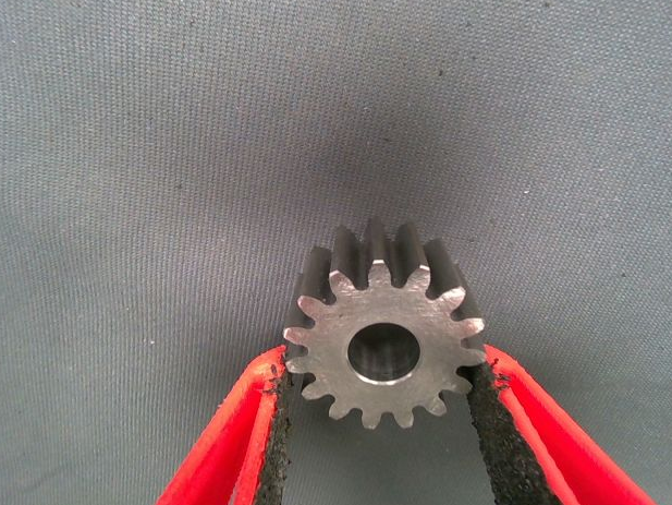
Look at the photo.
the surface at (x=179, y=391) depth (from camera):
12.5 cm
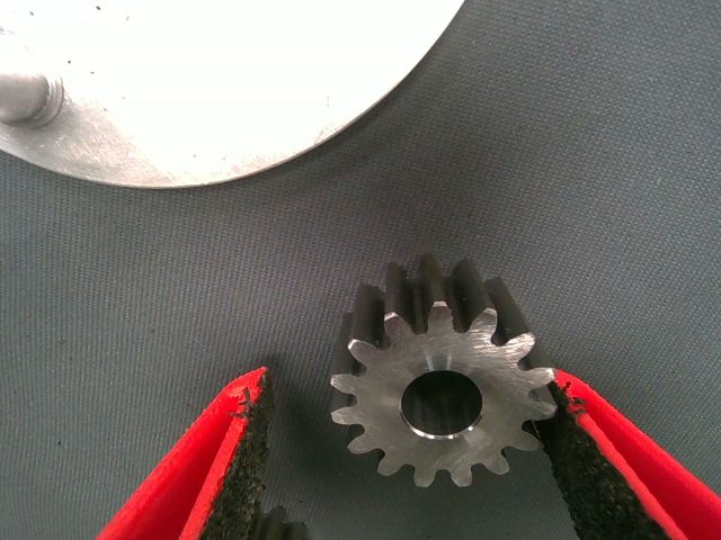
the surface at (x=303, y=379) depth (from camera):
11.1 cm
